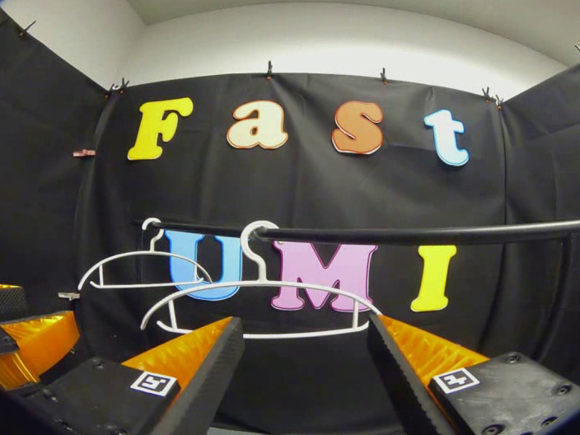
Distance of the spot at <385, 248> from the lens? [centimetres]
85.0 centimetres
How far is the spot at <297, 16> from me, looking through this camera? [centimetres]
116.9 centimetres
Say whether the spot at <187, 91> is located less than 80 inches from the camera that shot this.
Yes
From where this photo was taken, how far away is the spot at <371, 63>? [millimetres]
1095 millimetres
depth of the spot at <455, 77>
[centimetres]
106.0 centimetres
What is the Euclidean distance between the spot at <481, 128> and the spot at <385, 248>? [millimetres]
801 millimetres
